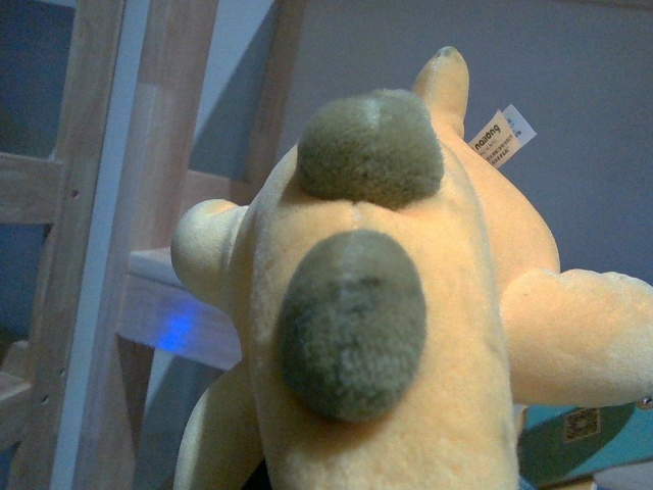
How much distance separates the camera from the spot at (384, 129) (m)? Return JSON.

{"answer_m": 0.064}

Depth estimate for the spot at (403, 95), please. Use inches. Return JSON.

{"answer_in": 2.8}

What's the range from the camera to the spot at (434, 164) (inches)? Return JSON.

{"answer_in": 2.7}

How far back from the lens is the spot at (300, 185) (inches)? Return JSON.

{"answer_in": 2.8}

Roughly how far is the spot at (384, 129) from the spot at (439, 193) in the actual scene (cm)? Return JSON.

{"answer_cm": 1.5}

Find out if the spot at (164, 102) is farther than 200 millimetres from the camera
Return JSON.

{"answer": true}

